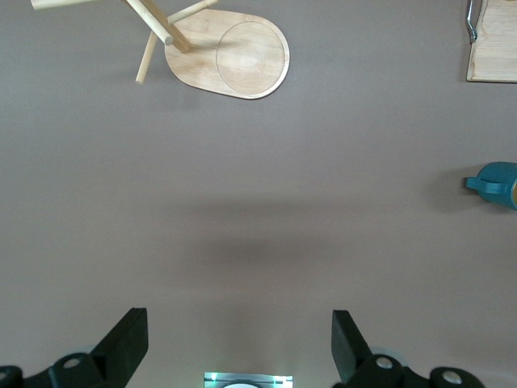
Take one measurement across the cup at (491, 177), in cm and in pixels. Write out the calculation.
True size: about 7.2 cm
Opposite edges: (491, 162), (491, 201)
Size in the image = 201 - 162 = 39 px
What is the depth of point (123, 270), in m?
0.640
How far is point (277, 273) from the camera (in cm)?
63.1
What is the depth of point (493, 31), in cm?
51.4
